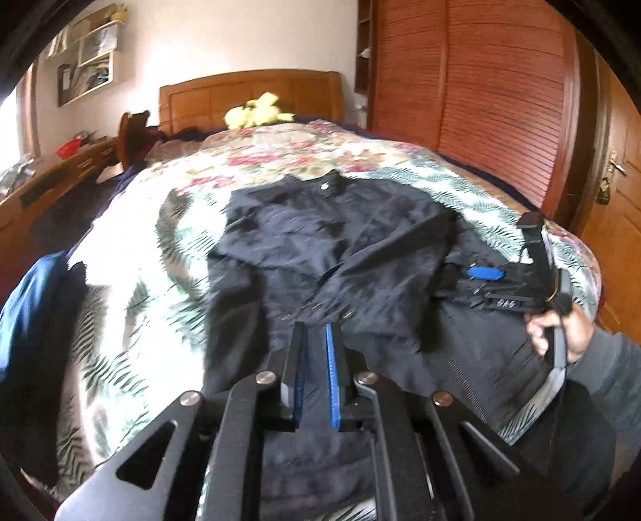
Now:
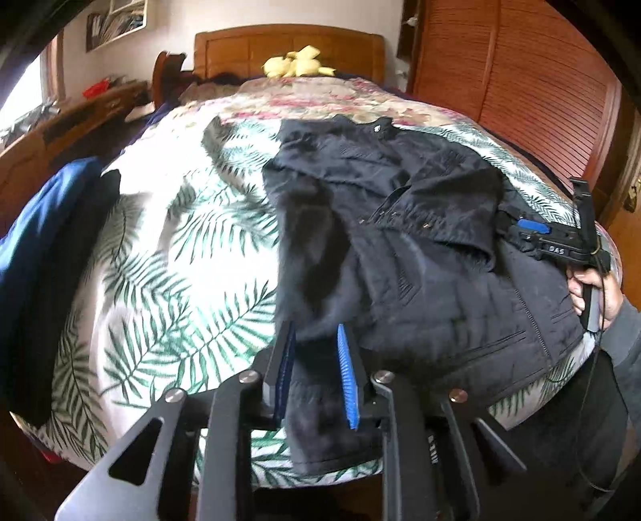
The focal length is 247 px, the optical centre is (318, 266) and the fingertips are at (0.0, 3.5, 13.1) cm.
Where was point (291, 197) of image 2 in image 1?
[221, 301]
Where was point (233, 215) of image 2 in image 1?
[177, 319]
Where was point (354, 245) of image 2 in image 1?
[272, 348]
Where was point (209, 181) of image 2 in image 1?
[159, 277]
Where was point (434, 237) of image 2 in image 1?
[354, 328]
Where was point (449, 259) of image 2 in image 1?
[368, 349]
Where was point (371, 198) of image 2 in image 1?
[302, 282]
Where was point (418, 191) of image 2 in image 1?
[347, 271]
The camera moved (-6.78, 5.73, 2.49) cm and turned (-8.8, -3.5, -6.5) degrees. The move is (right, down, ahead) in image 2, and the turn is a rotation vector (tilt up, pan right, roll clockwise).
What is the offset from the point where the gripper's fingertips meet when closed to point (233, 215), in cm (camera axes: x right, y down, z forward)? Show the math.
Match in image 1: (177, 319)
Lens distortion: too large to triangulate
Depth ≈ 24.3 cm
Right of the camera ≈ -8.9 cm
Down from the camera ≈ -5.3 cm
Offset = (right, down, depth) - fingertips = (-8.9, -5.3, 24.3) - (0.0, 3.5, 13.1) = (-8.9, -8.8, 11.2) cm
Would closing now pinch that exact spot? no
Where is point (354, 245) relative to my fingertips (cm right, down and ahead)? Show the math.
Match in image 1: (272, 348)
Lens distortion: small
With the camera's turn undone = (272, 348) rotated by (8.8, 3.5, 6.5) degrees = (282, 303)
Parallax in x = 282 - 354 = -72 px
Pixels from centre = 282 - 318 = -36 px
Depth = (focal length · move right - pixels from centre · move ahead) / parallax = (247 · (-6.78) - (-36) · 2.49) / (-72) = (-1674.66 - (-89.64)) / (-72) = -1585.02 / (-72) = 22.0 cm
Right of the camera = (x - centre x) · depth / focal length = (354 - 318) · 22.0 / 247 = 3.2 cm
Down from the camera = (y - centre y) · depth / focal length = (245 - 266) · 22.0 / 247 = -1.9 cm
Offset = (right, down, depth) - fingertips = (3.2, -1.9, 22.0) - (0.0, 3.5, 13.1) = (3.2, -5.4, 8.9) cm
Would closing now pinch that exact spot? no
